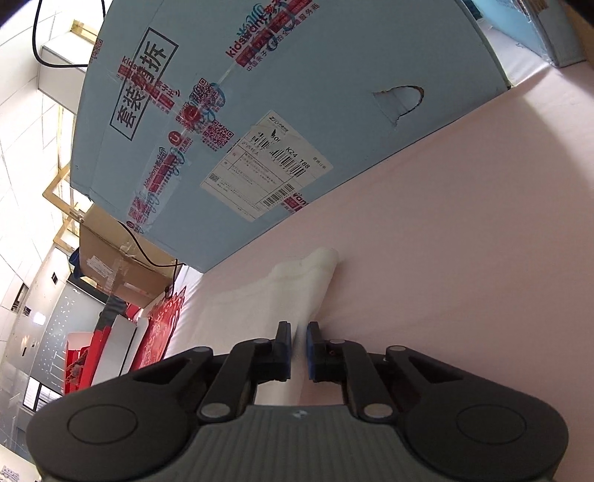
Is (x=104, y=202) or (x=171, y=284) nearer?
(x=104, y=202)

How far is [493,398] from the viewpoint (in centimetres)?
5.1

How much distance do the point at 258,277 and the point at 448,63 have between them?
246mm

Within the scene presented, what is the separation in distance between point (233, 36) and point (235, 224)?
0.705ft

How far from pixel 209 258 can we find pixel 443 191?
0.33 metres

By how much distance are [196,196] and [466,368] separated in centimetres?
29.7

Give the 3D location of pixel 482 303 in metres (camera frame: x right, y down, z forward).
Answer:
(0.078, 0.017, 0.098)

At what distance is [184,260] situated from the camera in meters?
0.41

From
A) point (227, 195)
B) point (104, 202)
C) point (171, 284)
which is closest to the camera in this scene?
point (227, 195)

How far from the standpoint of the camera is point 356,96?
172 mm

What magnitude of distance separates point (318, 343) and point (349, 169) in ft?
0.56

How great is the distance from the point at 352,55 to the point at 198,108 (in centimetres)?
13.4

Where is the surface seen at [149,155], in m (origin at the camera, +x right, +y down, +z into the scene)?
(-0.159, -0.117, 0.252)

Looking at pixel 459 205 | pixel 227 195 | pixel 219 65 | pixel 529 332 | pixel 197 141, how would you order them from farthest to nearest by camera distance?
pixel 227 195, pixel 197 141, pixel 219 65, pixel 459 205, pixel 529 332

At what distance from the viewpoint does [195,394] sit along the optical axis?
2.75 inches

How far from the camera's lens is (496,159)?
4.77 inches

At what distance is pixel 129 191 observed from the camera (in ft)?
1.00

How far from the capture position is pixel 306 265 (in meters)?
0.18

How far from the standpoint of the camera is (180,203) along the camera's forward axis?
0.31 metres

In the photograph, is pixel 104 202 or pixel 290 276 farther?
pixel 104 202

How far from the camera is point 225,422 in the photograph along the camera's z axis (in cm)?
5.3

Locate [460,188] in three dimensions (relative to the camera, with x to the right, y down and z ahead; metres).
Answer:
(0.093, -0.043, 0.135)

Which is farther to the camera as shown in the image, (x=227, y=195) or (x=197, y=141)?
(x=227, y=195)
